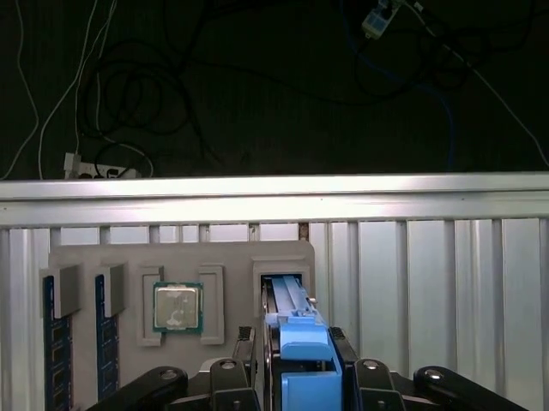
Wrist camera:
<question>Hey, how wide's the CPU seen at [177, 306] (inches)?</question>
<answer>1.4 inches</answer>
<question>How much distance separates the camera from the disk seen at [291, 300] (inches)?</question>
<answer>7.0 inches</answer>
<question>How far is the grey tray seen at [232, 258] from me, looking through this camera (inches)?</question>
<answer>10.4 inches</answer>
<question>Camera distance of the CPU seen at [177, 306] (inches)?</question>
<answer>9.9 inches</answer>
